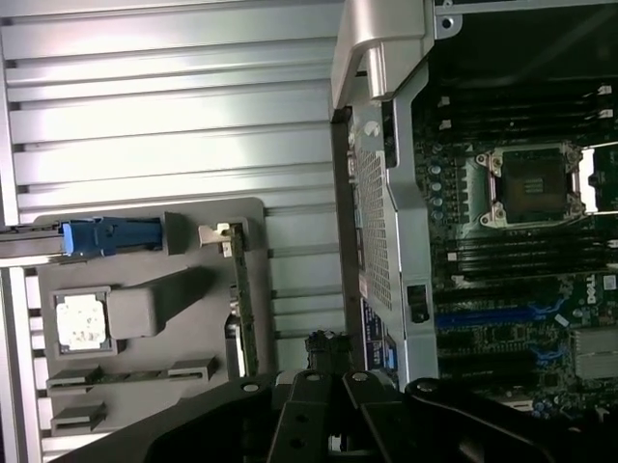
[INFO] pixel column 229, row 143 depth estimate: 14 in
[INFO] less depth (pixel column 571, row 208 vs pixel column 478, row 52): pixel column 478, row 52
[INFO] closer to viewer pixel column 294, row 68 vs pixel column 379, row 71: pixel column 379, row 71
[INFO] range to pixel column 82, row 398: 14 in
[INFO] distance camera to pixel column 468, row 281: 13 in
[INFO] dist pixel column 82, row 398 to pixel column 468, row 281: 15 in
